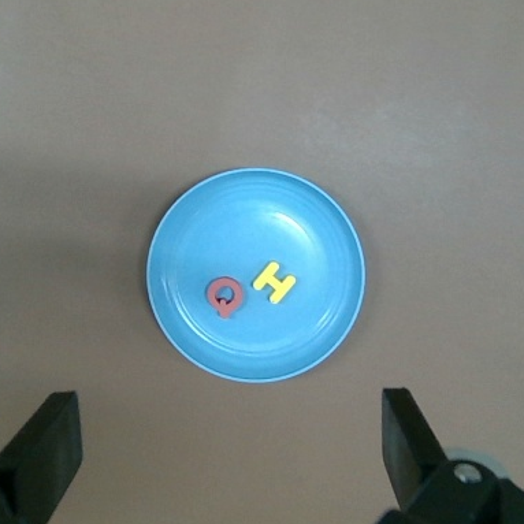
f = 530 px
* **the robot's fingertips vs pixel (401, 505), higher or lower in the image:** higher
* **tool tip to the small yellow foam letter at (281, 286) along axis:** 32.3 centimetres
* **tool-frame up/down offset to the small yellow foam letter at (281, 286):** 5.3 centimetres down
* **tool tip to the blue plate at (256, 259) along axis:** 33.0 centimetres
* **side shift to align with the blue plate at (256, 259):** 0.4 centimetres right
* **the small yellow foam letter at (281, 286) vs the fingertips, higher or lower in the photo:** higher
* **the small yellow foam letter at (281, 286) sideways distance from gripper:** 2.7 centimetres right
